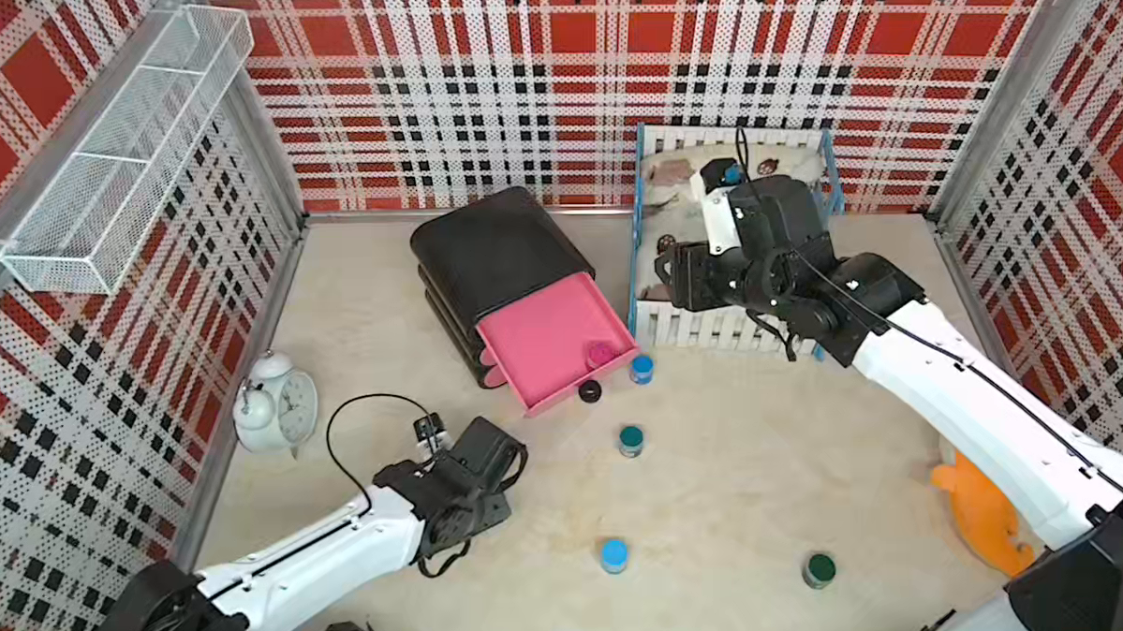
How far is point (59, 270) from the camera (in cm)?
67.6
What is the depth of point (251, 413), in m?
0.852
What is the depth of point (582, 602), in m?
0.828
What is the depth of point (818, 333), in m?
0.536
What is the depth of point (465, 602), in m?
0.827
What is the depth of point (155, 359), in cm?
88.9
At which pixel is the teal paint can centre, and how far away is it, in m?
(630, 439), 0.941 m
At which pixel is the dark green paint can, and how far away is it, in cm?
(818, 572), 81.4 cm
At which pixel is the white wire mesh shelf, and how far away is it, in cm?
(80, 237), 69.7 cm
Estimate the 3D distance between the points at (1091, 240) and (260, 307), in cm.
125.9
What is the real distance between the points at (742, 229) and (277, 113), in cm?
88.8
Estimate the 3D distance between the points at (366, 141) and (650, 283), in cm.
55.6
